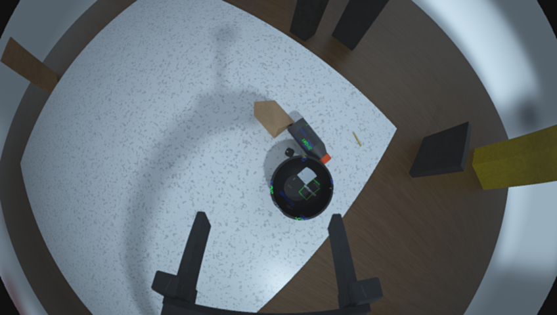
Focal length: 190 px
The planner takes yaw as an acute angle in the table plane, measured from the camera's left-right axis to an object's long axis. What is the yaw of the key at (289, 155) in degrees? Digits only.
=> 22
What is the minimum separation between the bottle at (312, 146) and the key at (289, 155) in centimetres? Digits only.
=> 1.1
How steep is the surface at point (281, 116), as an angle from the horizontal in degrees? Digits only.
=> 49
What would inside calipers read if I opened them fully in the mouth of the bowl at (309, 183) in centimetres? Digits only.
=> 10.8
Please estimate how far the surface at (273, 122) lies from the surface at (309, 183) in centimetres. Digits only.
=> 14.5
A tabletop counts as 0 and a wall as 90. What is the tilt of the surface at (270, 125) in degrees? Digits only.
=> 89
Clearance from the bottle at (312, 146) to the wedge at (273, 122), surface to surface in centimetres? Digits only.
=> 0.6
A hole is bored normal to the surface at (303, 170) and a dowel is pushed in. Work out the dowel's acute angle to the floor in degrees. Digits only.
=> 50
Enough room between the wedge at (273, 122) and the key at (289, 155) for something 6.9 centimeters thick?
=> No.
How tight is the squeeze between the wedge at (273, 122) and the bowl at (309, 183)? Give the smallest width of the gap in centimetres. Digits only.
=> 5.3
